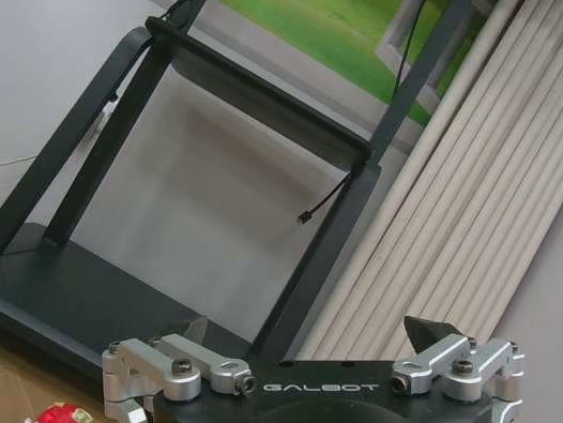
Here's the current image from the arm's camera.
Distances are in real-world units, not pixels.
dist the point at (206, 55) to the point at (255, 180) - 375 millimeters.
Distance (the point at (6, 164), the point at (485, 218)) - 1149 millimeters.
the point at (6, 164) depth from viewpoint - 1036 millimeters.
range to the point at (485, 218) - 941 millimeters.
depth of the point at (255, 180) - 1065 millimeters.
